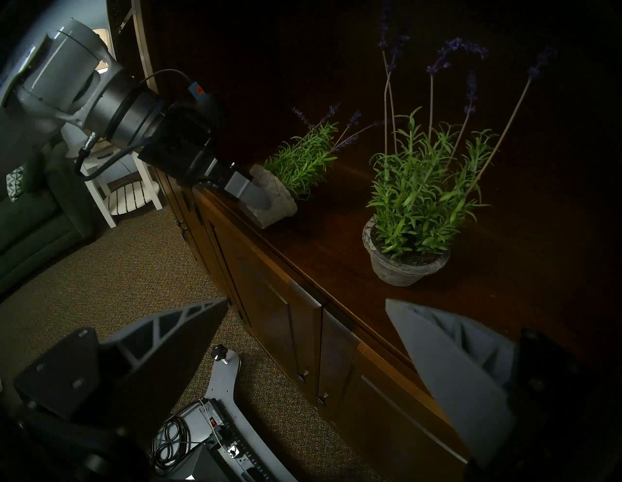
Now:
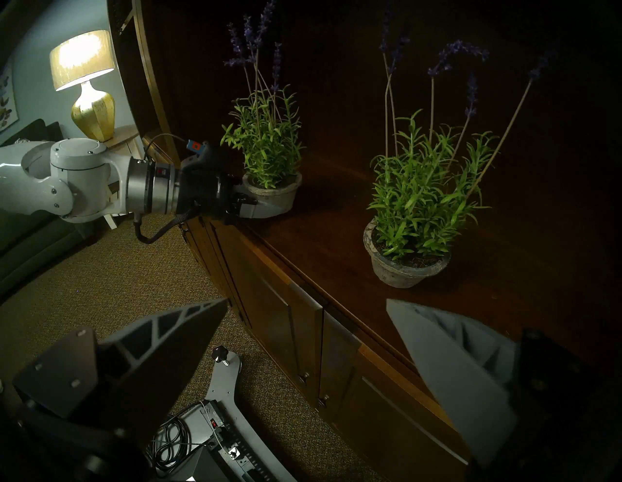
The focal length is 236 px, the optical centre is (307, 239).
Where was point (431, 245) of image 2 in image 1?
[430, 243]
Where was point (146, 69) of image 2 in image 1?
[145, 68]
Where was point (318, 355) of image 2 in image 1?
[317, 353]
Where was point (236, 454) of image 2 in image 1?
[236, 452]
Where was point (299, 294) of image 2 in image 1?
[298, 292]
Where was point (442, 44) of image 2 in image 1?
[441, 42]
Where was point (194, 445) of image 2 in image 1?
[193, 444]
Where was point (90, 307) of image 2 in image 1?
[90, 306]
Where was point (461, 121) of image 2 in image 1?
[460, 119]
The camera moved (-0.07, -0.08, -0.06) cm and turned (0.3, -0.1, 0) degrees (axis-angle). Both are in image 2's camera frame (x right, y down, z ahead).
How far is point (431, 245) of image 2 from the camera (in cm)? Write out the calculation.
Match in image 1: (430, 243)
Lens distortion: small
With the camera's turn undone = (430, 243) rotated by (-0.3, 0.1, 0) degrees = (431, 244)
Disparity in y = 244 - 245 = -1 px, too small to triangulate
Depth ≈ 23.0 cm
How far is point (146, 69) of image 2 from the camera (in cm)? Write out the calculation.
Match in image 1: (145, 68)
Lens distortion: too large to triangulate
Depth ≈ 37.6 cm
